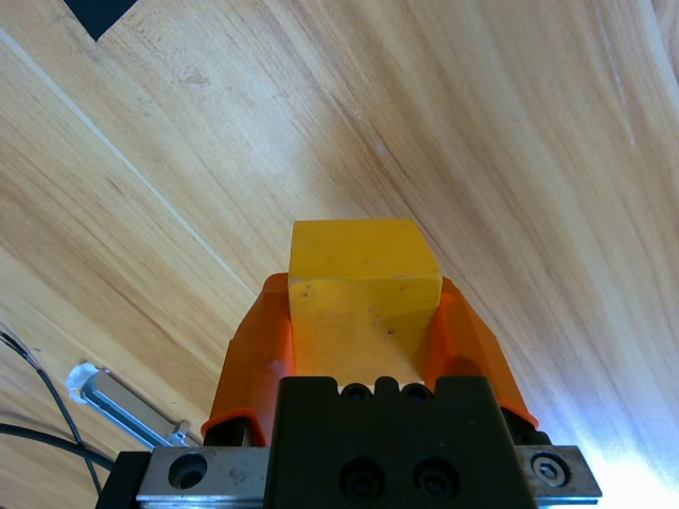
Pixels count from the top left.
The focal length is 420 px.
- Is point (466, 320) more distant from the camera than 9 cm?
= yes
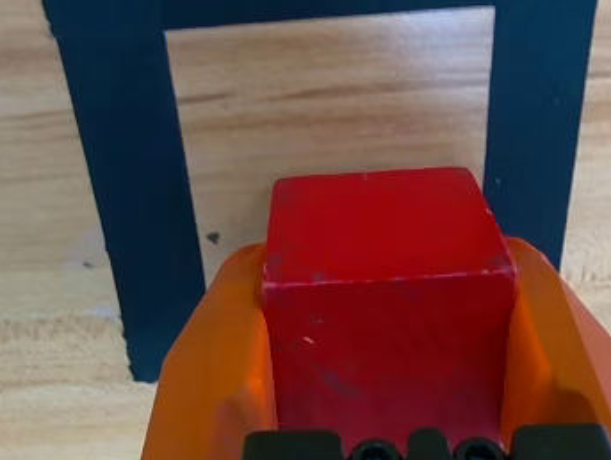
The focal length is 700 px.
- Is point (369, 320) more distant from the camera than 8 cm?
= yes
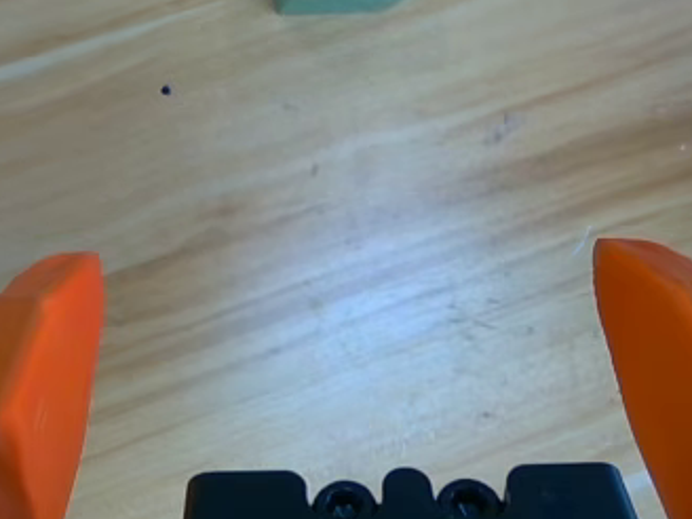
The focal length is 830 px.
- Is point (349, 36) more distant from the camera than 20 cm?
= yes
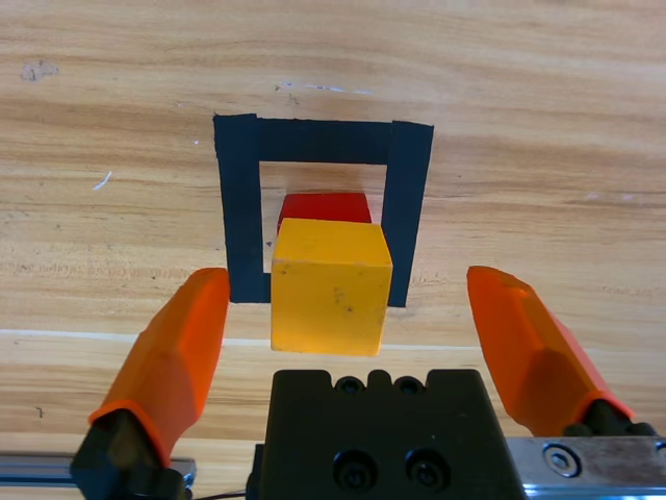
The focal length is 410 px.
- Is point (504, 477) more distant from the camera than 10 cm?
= no
